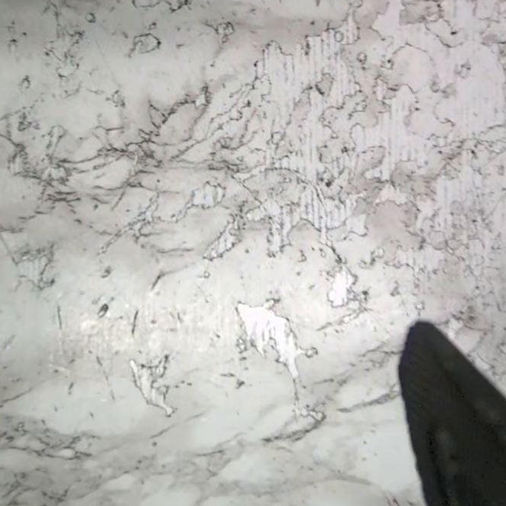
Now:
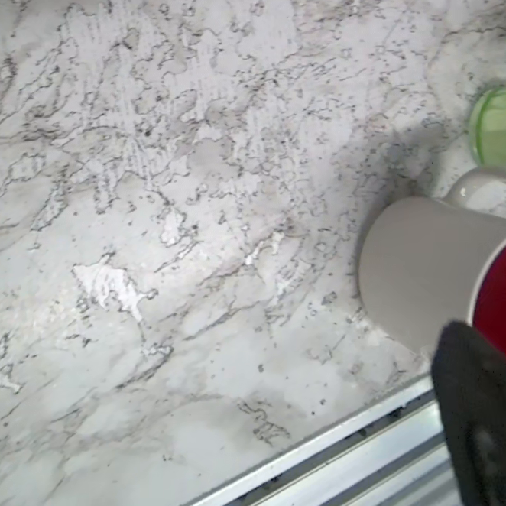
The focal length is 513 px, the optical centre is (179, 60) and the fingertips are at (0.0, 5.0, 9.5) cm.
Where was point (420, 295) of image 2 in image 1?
out of view
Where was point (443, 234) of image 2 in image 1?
out of view
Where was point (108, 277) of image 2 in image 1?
[269, 323]
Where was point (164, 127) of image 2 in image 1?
[346, 180]
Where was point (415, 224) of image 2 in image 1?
out of view
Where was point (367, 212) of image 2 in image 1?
out of view
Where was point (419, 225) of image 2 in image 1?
out of view
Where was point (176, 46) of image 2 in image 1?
[369, 98]
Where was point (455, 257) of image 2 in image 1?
out of view
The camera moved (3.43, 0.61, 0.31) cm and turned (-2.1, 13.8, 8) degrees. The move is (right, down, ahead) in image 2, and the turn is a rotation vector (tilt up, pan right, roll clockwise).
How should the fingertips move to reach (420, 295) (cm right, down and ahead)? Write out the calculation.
In image 1: out of view, so can't triangulate
Estimated depth ≈ 26.7 cm
Right of the camera ≈ 12.5 cm
Down from the camera ≈ 11.4 cm
Offset = (right, down, depth) − fingertips = (12.5, 11.4, 26.7) − (0.0, 5.0, 9.5) = (12.5, 6.4, 17.2) cm
Between the fingers? no
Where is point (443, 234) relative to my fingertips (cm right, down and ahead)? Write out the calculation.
In image 1: out of view, so can't triangulate
Estimated depth ≈ 27.4 cm
Right of the camera ≈ 14.1 cm
Down from the camera ≈ 8.7 cm
Offset = (right, down, depth) − fingertips = (14.1, 8.7, 27.4) − (0.0, 5.0, 9.5) = (14.1, 3.7, 17.9) cm
Between the fingers? no
